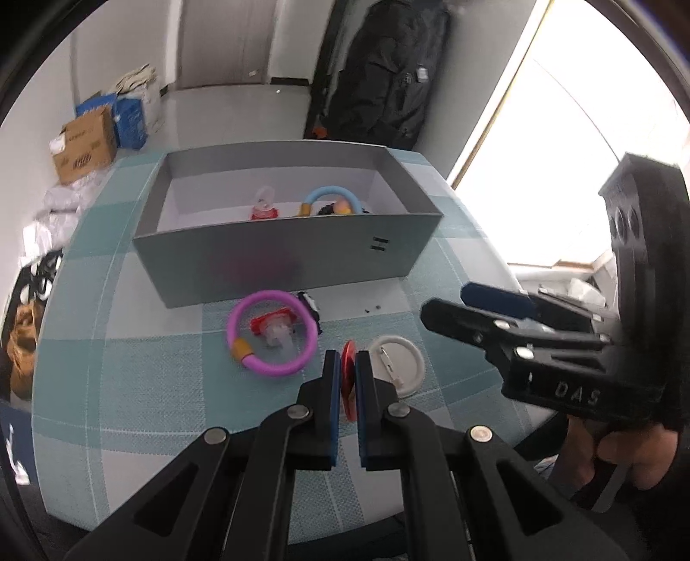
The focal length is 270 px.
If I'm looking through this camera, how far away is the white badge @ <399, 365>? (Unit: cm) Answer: 16.0 centimetres
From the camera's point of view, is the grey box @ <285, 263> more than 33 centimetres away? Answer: no
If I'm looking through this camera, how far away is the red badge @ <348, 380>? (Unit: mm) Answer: 113 millimetres
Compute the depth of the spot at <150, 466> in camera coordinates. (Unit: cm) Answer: 8.9 centimetres
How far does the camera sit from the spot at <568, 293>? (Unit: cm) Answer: 100.9 centimetres
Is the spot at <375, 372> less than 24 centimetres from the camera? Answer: yes
